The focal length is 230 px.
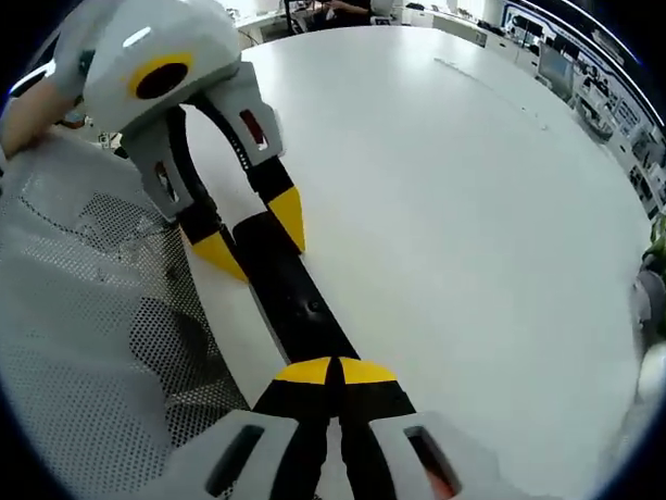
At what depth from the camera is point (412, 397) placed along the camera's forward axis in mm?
120

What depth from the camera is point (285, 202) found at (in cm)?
13.7

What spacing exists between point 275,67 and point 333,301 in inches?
18.22

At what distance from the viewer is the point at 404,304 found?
147 mm

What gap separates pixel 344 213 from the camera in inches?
7.10

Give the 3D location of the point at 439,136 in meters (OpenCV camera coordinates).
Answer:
(0.121, -0.130, 0.218)

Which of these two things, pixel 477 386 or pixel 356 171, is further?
pixel 356 171

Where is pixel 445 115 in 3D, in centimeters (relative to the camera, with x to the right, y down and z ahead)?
(14.9, -17.8, 23.8)

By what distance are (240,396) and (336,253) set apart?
0.128 m

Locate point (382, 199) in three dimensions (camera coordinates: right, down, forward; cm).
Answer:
(4.1, -4.2, 18.4)

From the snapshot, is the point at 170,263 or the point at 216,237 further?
the point at 170,263

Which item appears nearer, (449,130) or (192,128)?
(449,130)

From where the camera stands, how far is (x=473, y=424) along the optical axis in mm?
103

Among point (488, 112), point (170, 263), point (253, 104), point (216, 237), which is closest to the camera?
point (253, 104)

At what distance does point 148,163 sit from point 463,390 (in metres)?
0.245

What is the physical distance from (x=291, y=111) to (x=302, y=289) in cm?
23.3

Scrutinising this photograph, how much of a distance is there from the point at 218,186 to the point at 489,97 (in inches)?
18.14

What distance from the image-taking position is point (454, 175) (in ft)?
0.631

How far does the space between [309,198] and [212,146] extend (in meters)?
0.164

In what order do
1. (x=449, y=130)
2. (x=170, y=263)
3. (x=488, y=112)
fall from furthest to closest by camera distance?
1. (x=488, y=112)
2. (x=449, y=130)
3. (x=170, y=263)

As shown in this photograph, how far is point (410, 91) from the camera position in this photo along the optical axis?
0.876 feet

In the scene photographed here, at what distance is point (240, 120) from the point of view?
10.7cm

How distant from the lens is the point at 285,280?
0.481 feet
